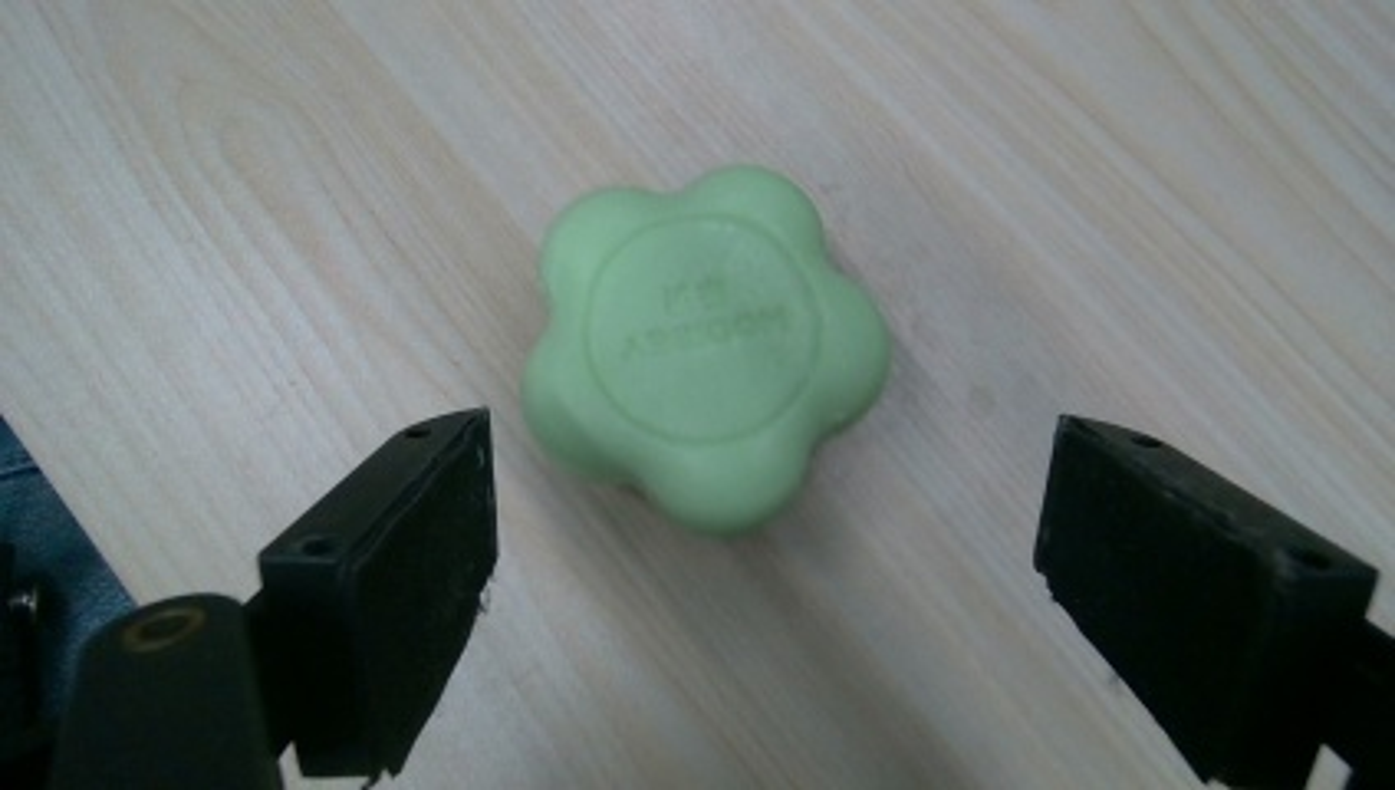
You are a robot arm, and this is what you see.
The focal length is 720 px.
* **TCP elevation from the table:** 0.039 m
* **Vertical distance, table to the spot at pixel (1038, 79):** 0.000 m
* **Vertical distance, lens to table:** 0.150 m
